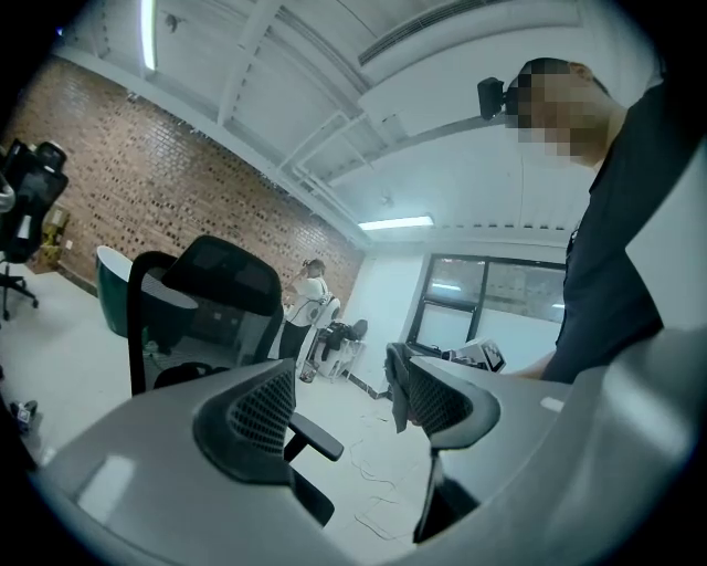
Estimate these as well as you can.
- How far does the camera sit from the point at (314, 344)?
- 269 centimeters
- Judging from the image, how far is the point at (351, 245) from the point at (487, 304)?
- 266 centimeters
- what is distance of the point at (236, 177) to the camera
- 178 centimeters
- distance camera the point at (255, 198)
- 201 centimeters
